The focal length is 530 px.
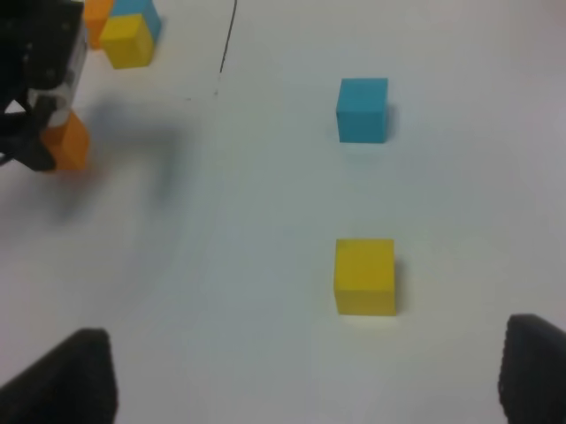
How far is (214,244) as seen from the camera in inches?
17.19

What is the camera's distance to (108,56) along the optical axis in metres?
0.592

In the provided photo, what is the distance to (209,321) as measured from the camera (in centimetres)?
39.5

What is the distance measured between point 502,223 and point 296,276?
15.8 centimetres

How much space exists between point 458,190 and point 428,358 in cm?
14.2

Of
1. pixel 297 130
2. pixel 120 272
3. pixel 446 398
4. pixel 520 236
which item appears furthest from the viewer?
pixel 297 130

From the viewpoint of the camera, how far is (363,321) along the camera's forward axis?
372 millimetres

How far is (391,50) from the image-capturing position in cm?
53.8

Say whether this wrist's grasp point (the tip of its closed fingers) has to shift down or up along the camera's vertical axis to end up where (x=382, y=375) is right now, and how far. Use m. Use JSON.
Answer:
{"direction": "down", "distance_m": 0.074}

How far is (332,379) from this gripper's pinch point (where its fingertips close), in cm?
24.7

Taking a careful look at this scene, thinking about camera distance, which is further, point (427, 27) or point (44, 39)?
point (427, 27)

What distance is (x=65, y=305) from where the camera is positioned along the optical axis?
428mm

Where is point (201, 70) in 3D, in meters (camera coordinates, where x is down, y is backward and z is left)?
(-0.157, -0.578, 0.086)

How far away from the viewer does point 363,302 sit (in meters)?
0.361

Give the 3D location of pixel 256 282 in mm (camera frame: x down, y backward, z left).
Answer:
(51, -408, 19)

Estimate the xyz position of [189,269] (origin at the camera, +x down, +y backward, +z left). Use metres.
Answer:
(0.044, -0.426, 0.073)

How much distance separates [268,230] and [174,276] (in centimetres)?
8.3

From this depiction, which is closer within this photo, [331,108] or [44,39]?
[44,39]

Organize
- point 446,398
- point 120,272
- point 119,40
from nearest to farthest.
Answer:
point 446,398
point 120,272
point 119,40

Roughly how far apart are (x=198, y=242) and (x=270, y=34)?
0.275m

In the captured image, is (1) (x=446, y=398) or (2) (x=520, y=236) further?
(2) (x=520, y=236)

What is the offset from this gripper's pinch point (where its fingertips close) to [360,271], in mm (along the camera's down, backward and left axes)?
(7, -237, -48)

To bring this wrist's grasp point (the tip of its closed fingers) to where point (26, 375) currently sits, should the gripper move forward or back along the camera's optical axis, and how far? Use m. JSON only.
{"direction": "back", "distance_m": 0.025}

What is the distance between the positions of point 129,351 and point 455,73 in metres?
0.374

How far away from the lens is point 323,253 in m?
0.411

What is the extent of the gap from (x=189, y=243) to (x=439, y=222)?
20.1cm

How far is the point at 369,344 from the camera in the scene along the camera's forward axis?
36.2 centimetres
